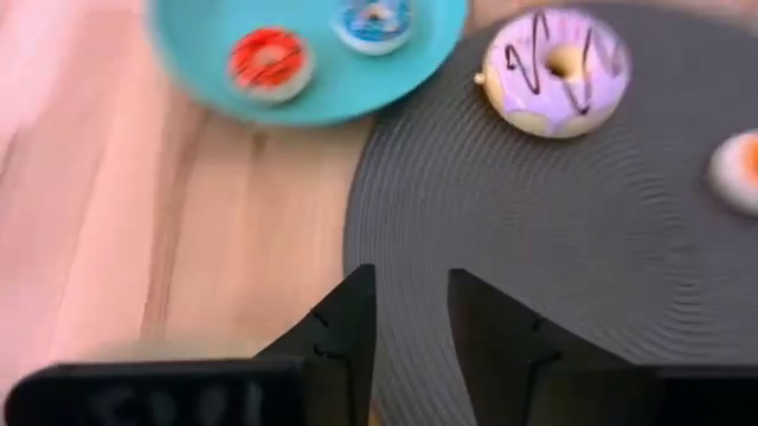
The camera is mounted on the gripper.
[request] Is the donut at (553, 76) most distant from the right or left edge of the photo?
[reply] left
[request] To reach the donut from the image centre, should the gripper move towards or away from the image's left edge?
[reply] away from
